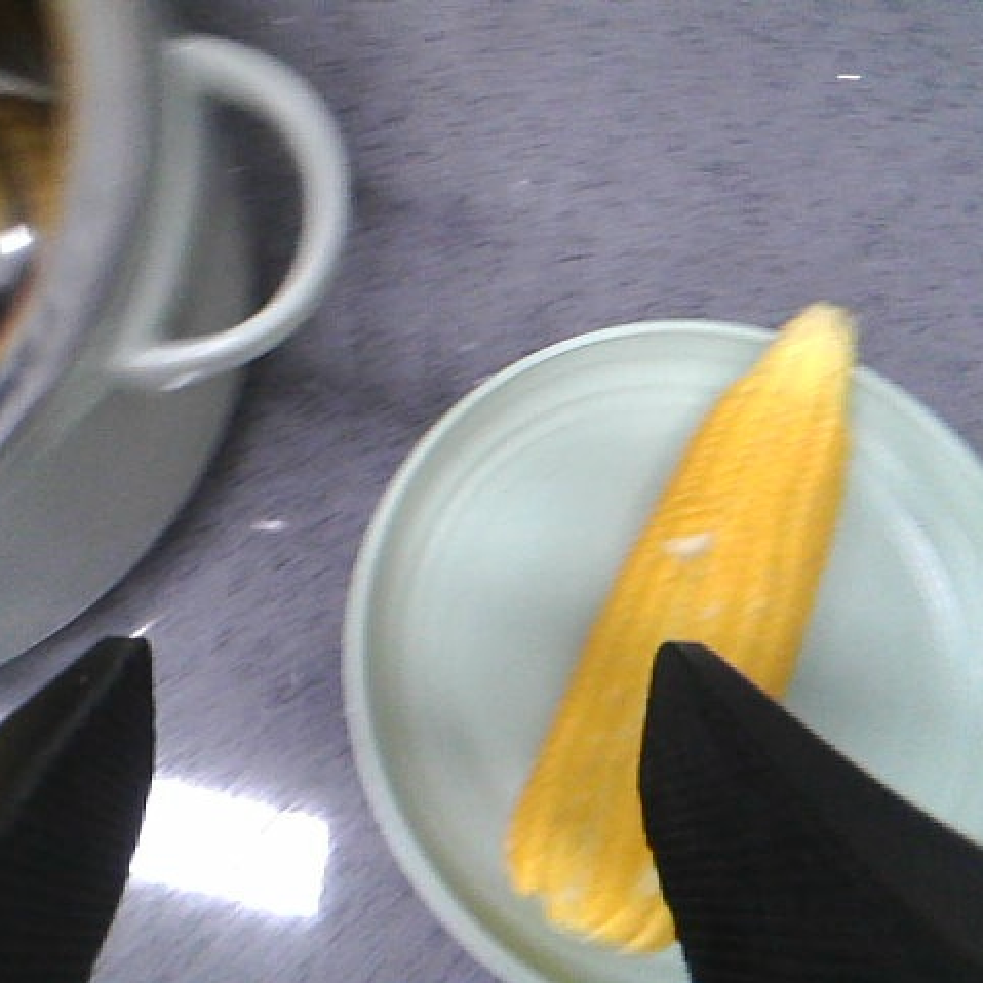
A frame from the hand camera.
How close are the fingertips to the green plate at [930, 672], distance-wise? About 9.2 in.
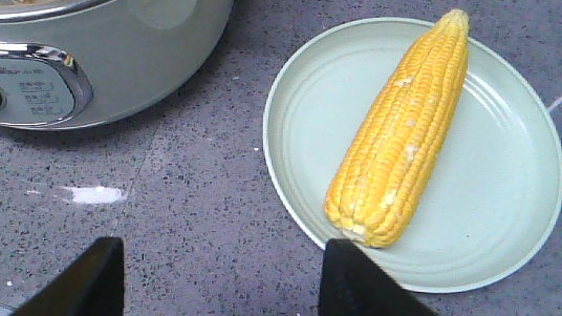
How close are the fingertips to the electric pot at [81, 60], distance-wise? About 7.7 in.
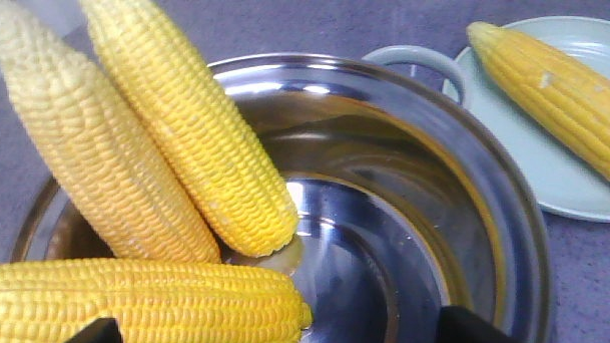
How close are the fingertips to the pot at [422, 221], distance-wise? About 7.6 in.
